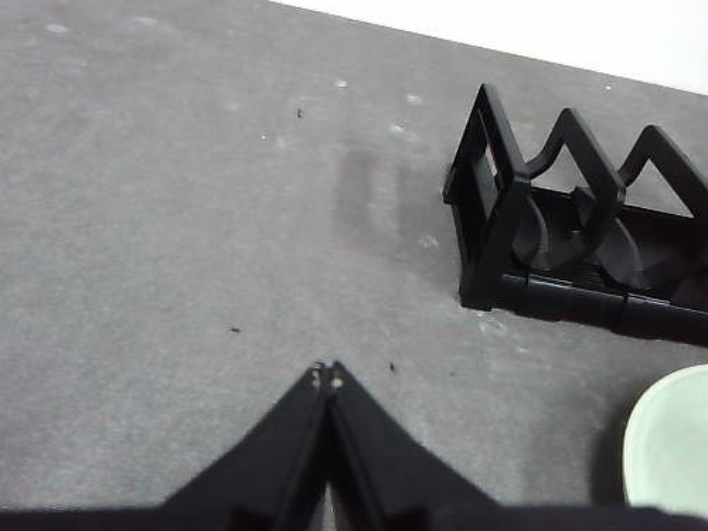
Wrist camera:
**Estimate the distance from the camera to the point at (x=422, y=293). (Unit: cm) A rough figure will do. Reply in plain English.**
It's 34 centimetres away.

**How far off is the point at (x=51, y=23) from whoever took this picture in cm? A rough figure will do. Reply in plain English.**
Around 52 centimetres.

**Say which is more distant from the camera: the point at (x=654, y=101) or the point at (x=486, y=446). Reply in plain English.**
That would be the point at (x=654, y=101).

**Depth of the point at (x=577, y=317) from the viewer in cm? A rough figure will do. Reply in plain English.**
35 centimetres or so.

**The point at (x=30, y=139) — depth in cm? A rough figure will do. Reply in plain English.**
Close to 37 centimetres.

